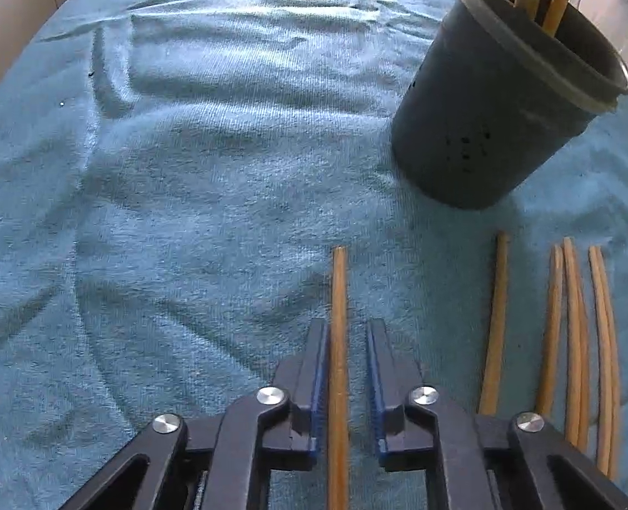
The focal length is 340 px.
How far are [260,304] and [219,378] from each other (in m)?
0.033

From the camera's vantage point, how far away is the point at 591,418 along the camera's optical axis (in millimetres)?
125

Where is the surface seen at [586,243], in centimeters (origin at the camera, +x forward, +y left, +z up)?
(16.6, -17.0, 0.6)

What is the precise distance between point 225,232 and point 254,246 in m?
0.014

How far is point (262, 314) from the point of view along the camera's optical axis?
0.129 meters

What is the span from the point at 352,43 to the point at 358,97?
5.6cm

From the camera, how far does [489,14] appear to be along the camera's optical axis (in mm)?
76

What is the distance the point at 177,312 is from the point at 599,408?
22.0 cm

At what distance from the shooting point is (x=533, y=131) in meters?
0.100

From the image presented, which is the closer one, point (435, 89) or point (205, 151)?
point (435, 89)

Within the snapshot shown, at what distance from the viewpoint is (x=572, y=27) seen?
9.6cm

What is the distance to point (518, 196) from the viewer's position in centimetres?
16.9

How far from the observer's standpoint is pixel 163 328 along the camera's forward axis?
0.121 m

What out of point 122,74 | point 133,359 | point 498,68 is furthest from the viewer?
point 122,74

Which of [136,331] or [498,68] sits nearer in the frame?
[498,68]

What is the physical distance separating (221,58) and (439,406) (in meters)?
0.205

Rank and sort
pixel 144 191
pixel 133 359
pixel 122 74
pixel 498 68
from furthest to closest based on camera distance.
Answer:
1. pixel 122 74
2. pixel 144 191
3. pixel 133 359
4. pixel 498 68

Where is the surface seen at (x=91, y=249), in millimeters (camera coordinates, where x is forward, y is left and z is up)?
(127, 98, 2)

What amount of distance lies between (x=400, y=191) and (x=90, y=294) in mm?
148

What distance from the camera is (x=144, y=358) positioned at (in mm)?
116

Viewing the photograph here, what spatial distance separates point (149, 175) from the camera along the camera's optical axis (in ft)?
0.470

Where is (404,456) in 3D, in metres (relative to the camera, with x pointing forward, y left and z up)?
(0.065, -0.019, -0.046)

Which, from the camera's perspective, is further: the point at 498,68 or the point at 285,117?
the point at 285,117
